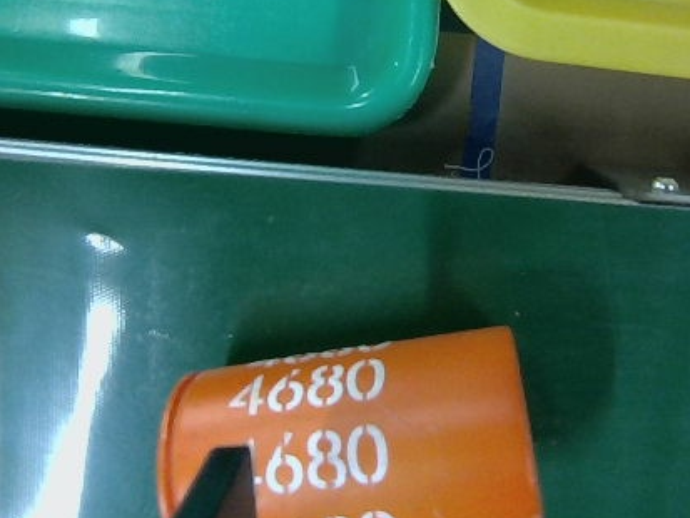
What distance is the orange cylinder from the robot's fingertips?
0.020 metres.

